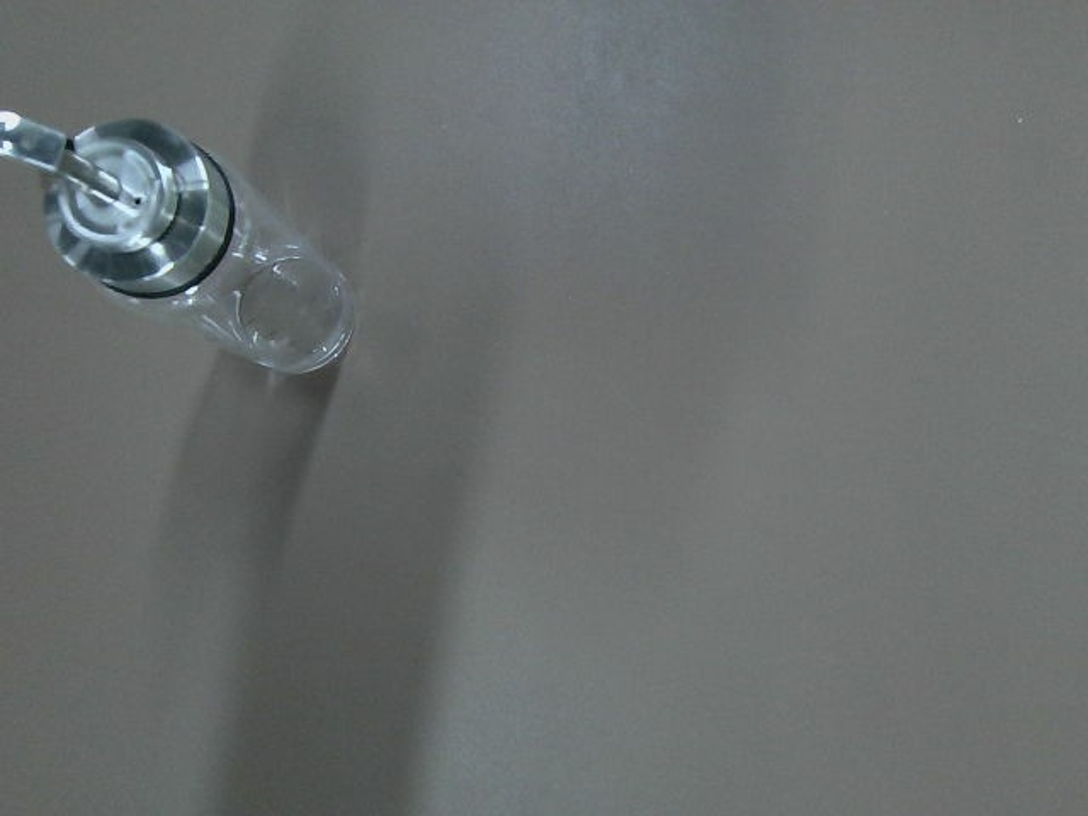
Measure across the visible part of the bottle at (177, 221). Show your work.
True size ≈ 5.4 cm
Opposite edges: (124, 305), (218, 159)
Size in the image = √((218 - 124)² + (305 - 159)²) = 174 px
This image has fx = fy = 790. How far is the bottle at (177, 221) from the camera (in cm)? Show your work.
Depth = focal length × true size / size in the image = 790 × 5.4 / 174 = 24.5 cm
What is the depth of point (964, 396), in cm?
40.0
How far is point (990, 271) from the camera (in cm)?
40.5
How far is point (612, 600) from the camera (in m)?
0.390
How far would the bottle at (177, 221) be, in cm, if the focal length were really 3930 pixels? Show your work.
Depth = focal length × true size / size in the image = 3930 × 5.4 / 174 = 122.0 cm
